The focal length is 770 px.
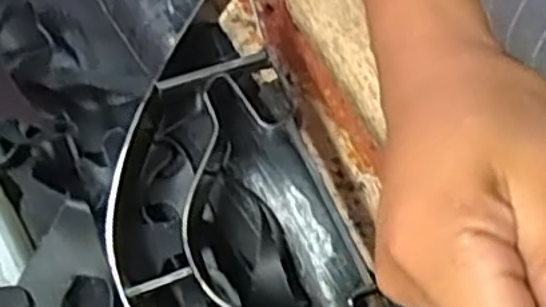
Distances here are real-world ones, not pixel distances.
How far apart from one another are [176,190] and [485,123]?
23.0 cm

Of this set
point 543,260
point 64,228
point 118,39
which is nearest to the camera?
point 543,260

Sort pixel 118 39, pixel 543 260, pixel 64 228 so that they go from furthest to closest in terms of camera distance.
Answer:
pixel 118 39 → pixel 64 228 → pixel 543 260

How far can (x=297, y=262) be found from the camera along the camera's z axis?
388mm

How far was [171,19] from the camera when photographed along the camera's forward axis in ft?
1.393

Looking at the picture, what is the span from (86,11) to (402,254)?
293 mm

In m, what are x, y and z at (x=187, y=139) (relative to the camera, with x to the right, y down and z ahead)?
(-0.045, -0.007, 0.415)

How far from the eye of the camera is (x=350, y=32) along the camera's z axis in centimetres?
38.2

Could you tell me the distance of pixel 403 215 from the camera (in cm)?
21.2

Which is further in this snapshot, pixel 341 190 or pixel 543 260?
pixel 341 190

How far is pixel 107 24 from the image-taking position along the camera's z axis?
438mm

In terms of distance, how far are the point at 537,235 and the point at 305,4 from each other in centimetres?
22.7

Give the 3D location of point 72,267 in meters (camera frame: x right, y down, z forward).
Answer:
(-0.097, 0.056, 0.378)

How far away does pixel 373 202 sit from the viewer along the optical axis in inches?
15.49

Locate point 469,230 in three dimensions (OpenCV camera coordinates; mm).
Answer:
(53, 21, 202)

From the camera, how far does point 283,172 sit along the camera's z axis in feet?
1.306

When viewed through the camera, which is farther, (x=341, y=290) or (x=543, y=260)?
(x=341, y=290)

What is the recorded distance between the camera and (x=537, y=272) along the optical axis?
20.0 centimetres

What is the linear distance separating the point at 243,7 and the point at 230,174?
9.3cm

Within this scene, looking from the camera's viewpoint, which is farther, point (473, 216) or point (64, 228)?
point (64, 228)

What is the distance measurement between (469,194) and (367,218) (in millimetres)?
188

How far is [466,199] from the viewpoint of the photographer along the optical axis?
0.672 feet

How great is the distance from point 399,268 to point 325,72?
21.3cm
